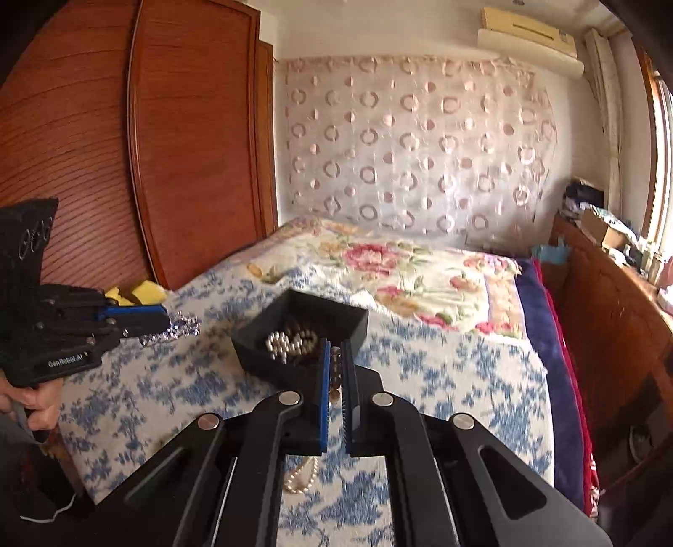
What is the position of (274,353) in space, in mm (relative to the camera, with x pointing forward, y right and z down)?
(323, -78, 90)

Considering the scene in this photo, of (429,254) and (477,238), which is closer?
(429,254)

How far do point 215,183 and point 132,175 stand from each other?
1.480ft

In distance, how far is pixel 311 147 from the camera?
2.043m

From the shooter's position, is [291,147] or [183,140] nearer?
[183,140]

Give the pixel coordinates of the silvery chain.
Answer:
(175,330)

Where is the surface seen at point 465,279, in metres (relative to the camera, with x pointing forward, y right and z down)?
(1.066, 0.588, -0.020)

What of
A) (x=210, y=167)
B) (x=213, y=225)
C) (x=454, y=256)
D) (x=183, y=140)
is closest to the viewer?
(x=183, y=140)

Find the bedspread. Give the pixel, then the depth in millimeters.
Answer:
[442,379], 300 millimeters

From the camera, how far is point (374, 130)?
5.858 ft

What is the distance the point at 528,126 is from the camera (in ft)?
4.098

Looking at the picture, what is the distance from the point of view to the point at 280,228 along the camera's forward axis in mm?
1514

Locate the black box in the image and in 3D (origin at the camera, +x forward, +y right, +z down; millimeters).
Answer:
(301, 333), at (371, -49, 71)

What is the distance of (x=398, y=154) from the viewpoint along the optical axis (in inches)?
71.40

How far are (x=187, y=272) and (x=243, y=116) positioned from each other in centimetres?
84.1

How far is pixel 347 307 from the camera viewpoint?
348mm

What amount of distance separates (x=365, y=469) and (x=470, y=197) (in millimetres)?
2052

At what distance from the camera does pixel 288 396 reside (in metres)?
0.080

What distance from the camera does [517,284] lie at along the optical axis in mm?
1014

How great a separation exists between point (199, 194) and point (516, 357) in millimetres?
1227

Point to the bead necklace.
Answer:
[335,370]
